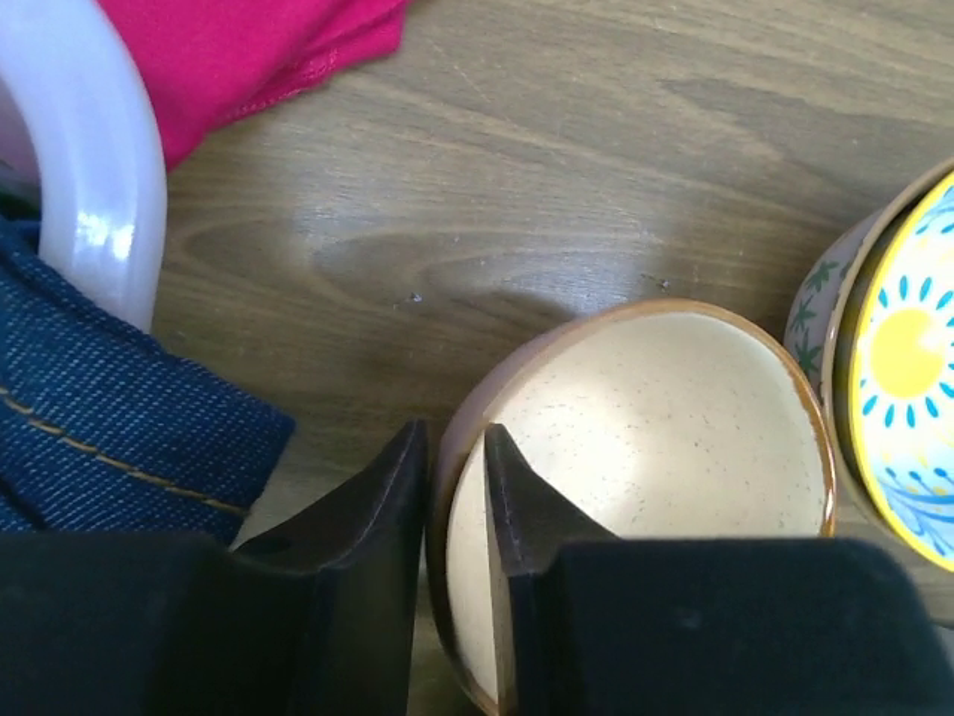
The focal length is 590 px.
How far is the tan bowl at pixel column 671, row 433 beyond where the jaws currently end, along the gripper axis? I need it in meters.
The tan bowl at pixel column 671, row 433: 0.018 meters.
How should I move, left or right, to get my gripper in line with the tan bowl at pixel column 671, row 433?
It's right for the tan bowl at pixel column 671, row 433.
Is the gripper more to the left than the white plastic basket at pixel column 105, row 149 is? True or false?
False.
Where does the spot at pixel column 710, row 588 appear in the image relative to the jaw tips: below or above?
In the image, the spot at pixel column 710, row 588 is below the jaw tips.
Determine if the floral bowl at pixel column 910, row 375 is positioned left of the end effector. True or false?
False.
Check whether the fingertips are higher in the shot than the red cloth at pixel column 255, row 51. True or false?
False.
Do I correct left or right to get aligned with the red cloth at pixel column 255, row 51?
I'm going with left.
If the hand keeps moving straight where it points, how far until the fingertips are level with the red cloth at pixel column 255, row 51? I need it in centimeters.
I'd say 7.3 centimeters.
